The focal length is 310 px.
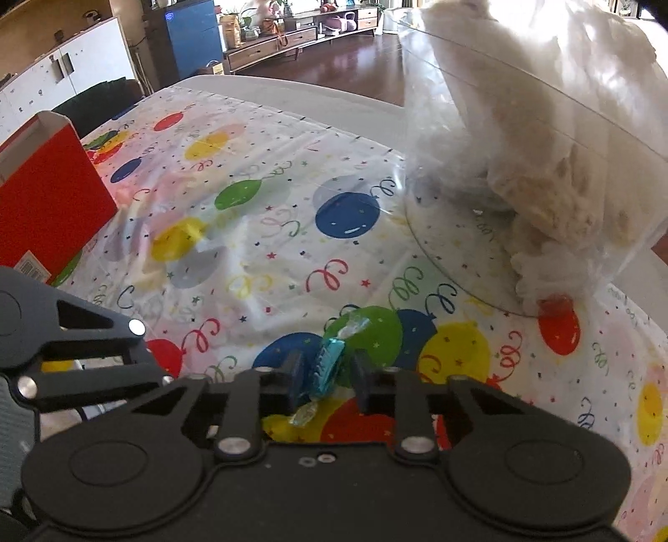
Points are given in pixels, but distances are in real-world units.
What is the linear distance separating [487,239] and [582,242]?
0.089 metres

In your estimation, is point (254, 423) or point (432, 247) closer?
point (254, 423)

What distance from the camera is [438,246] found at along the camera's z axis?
207 millimetres

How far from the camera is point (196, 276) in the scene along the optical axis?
20.3 cm

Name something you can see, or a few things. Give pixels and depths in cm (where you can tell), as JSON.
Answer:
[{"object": "red open-topped carton", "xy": [45, 200]}, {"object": "tablecloth", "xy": [250, 233], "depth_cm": 22.2}, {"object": "table", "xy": [250, 91], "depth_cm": 37.7}, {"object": "blue-wrapped candy", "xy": [327, 362], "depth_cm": 15.6}, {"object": "clear plastic tub", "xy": [522, 138]}]

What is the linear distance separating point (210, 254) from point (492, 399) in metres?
0.198

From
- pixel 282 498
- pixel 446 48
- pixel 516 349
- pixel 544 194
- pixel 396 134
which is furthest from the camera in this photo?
pixel 396 134

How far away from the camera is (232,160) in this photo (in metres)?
0.276

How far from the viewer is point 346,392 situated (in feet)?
0.521

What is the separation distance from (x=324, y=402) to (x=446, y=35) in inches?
7.07

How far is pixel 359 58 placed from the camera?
2.520 metres

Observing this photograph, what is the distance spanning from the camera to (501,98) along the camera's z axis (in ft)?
0.298

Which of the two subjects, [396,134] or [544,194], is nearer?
[544,194]

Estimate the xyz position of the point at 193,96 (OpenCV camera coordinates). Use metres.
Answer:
(-0.212, -0.298, 0.393)

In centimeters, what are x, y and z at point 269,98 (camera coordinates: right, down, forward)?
(-7.8, -24.9, 35.8)

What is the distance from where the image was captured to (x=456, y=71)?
0.097 metres

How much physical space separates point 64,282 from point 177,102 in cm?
33.7

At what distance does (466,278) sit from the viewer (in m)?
0.193
